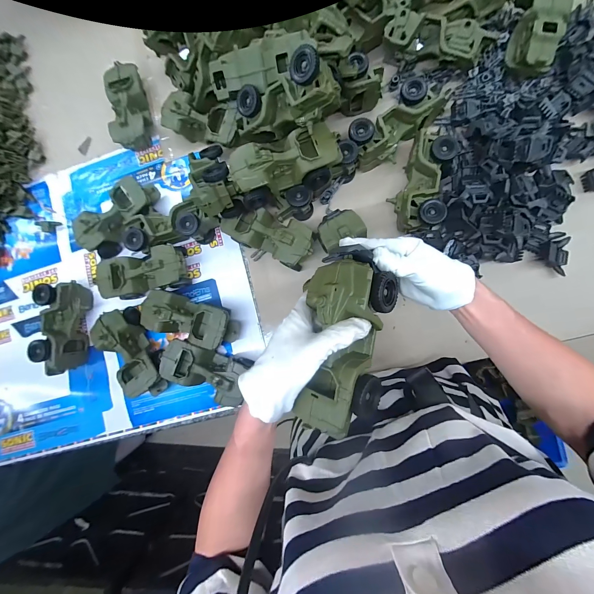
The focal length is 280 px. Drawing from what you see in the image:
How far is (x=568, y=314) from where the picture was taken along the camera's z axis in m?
0.580

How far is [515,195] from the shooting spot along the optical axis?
1.563 feet

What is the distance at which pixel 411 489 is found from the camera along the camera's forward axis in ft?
0.709

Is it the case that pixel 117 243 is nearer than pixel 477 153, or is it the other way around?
pixel 477 153

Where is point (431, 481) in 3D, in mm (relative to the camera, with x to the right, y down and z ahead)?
(105, 144, 218)

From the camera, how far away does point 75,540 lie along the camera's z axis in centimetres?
74.2

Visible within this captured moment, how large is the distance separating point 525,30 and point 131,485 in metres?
1.543

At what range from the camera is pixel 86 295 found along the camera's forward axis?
2.027 ft

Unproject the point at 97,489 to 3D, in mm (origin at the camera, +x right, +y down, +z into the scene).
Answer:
(-672, 647, 940)

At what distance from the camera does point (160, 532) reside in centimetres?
78.0

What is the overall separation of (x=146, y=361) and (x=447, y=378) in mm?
533

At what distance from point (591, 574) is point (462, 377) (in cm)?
29.9

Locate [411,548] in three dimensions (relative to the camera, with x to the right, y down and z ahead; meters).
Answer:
(0.071, 0.156, 0.173)

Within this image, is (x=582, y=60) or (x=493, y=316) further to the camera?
(x=582, y=60)

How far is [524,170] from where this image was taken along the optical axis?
0.490 m

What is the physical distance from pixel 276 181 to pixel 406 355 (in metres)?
0.396

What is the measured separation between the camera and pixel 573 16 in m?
0.512

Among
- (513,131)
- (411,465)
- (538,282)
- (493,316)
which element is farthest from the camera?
(538,282)

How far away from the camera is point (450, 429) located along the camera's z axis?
26.2 centimetres

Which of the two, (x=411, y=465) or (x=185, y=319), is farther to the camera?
(x=185, y=319)

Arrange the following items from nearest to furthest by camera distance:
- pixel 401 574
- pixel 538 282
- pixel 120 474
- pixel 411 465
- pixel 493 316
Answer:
1. pixel 401 574
2. pixel 411 465
3. pixel 493 316
4. pixel 538 282
5. pixel 120 474

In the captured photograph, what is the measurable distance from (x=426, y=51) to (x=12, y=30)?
99.8cm

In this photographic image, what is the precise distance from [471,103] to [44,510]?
1.450m
